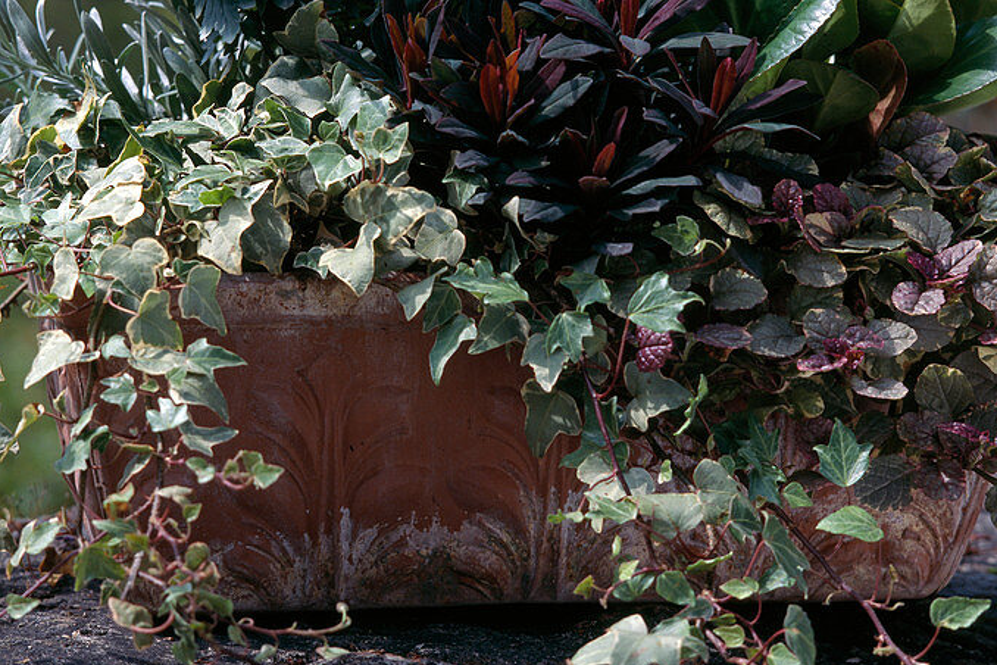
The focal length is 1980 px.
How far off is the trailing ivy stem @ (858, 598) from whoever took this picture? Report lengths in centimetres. It's roughly 96.3 cm from the lens.
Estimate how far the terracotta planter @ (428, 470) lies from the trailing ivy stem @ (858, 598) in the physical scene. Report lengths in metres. Looks like 0.231 m.
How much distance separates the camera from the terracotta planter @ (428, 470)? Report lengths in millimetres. The terracotta planter @ (428, 470) sits about 1039 mm away.
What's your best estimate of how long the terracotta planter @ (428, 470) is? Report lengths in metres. Roughly 0.477 m.
